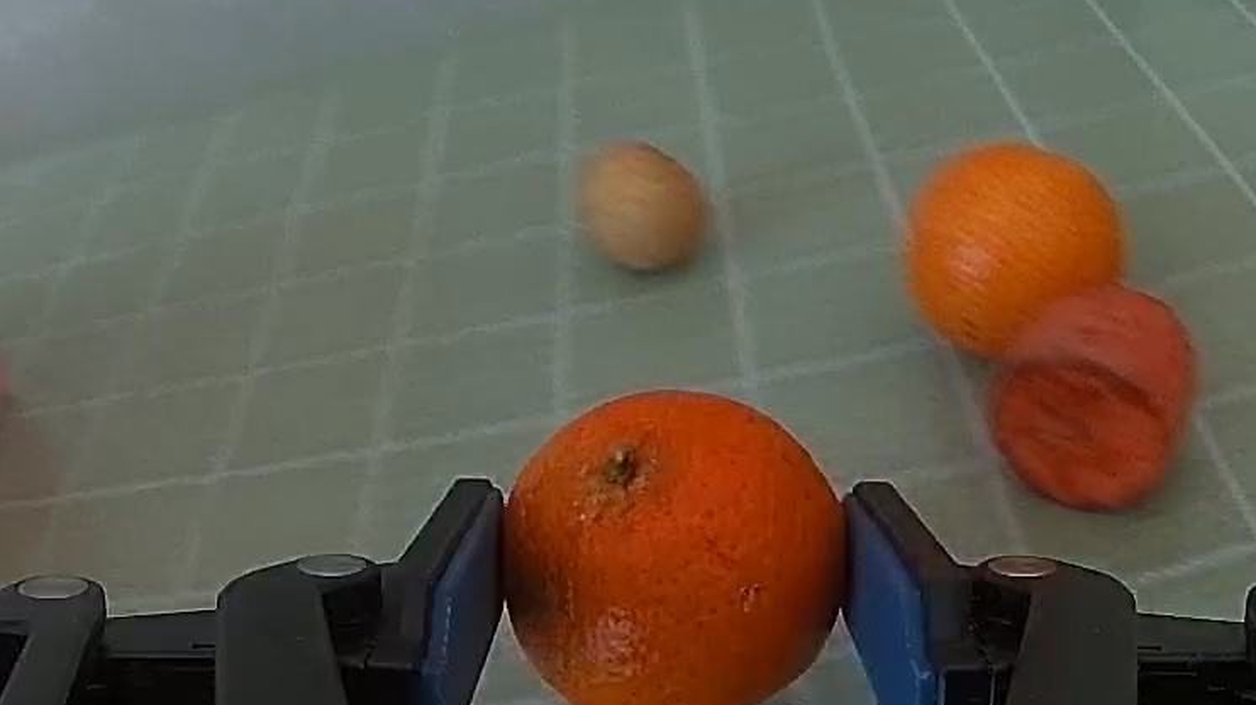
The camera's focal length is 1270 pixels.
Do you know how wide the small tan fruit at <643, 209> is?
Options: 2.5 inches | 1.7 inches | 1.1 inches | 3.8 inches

1.1 inches

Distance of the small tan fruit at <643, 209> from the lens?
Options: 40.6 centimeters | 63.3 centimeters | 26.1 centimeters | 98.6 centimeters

26.1 centimeters

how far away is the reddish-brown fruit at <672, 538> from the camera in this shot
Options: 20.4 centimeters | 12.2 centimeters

12.2 centimeters

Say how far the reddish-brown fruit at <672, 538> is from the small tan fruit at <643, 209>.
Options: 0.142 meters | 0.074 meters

0.142 meters

